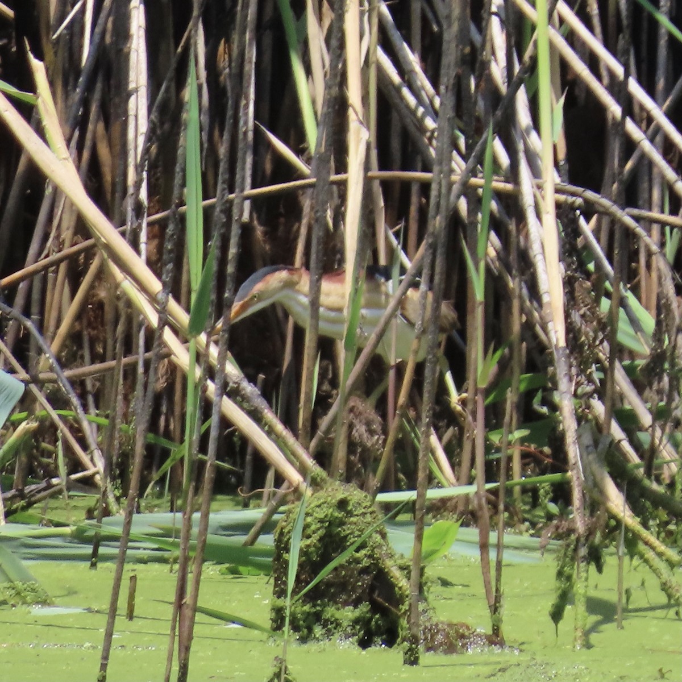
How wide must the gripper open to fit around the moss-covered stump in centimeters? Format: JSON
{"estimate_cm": 13}
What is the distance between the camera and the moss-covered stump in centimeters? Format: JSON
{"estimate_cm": 155}
